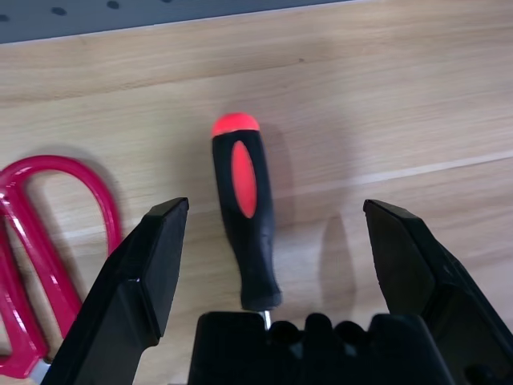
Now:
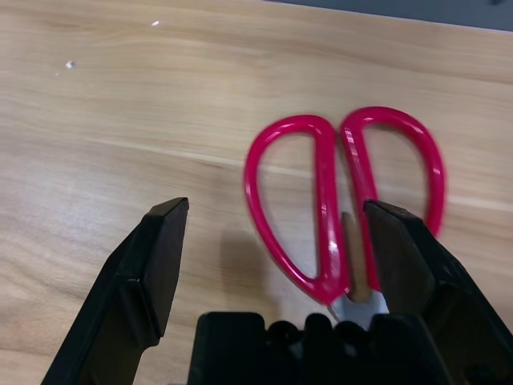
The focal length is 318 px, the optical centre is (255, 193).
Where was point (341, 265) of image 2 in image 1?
[32, 333]
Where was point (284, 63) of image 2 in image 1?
out of view
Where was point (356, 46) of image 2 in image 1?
[1, 85]
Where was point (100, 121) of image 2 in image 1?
out of view
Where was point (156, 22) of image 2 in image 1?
out of view
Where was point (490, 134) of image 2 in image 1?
[158, 143]
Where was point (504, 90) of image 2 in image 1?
[164, 92]
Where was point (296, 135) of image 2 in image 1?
out of view
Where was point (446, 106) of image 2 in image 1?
[111, 126]
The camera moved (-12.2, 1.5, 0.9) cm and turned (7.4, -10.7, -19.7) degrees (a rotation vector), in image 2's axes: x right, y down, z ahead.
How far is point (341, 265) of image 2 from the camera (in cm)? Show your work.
In image 1: (32, 333)
Lens distortion: small
Corrected for the turn = (32, 333) rotated by (-7.4, 10.7, 19.7) degrees = (66, 294)
Parallax in x = 66 - 341 = -275 px
Pixels from centre = 66 - 255 = -189 px
Depth = (focal length × move right - pixels from centre × move ahead) / parallax = (318 × (-12.2) - (-189) × 0.9) / (-275) = (-3879.6 - (-170.1)) / (-275) = -3709.5 / (-275) = 13.5 cm
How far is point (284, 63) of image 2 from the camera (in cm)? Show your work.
In image 1: out of view, so can't triangulate
Estimated depth ≈ 16.6 cm
